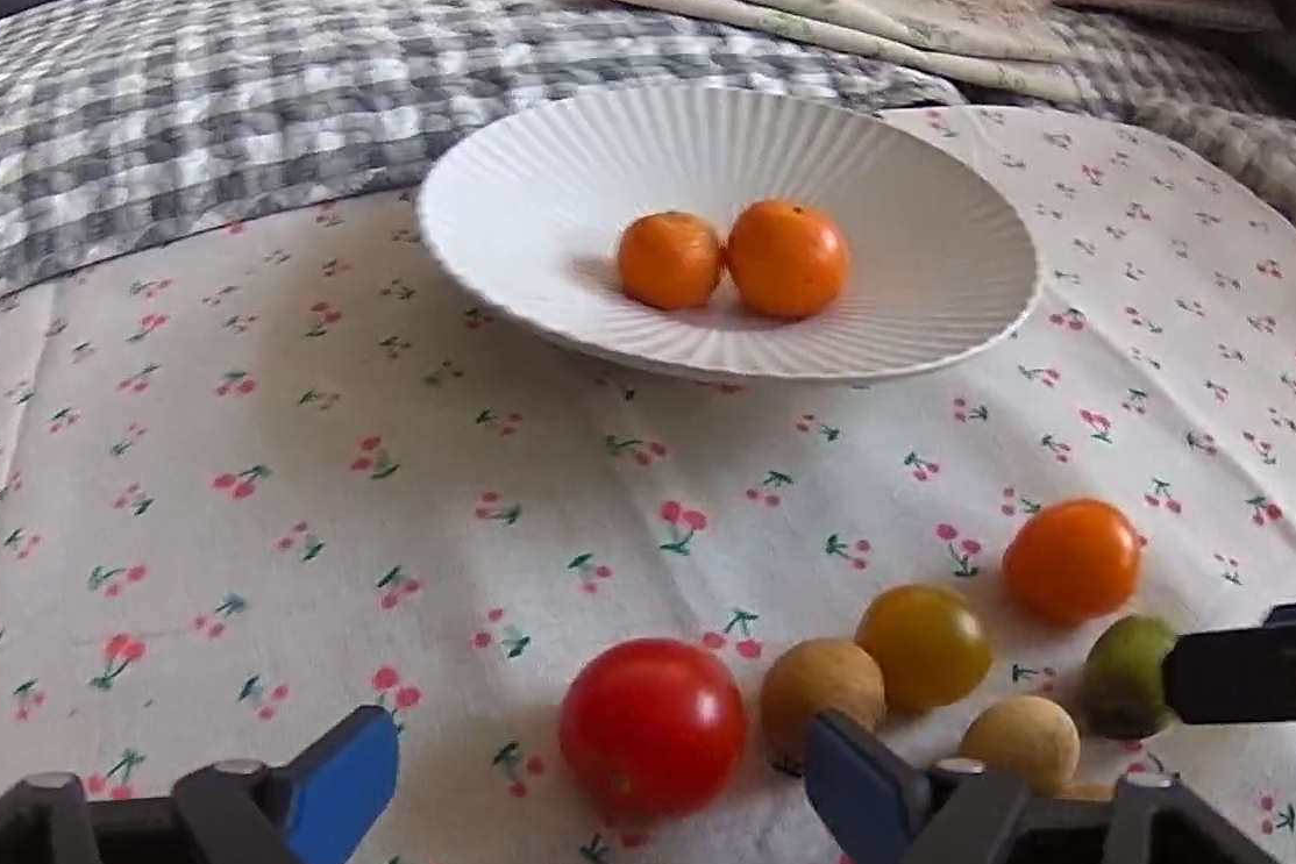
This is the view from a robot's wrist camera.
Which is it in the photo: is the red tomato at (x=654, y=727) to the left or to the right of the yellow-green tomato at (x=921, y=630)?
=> left
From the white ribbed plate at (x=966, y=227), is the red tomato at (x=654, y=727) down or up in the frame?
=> down
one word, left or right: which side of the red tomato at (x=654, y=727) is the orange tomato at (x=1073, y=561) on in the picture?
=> right
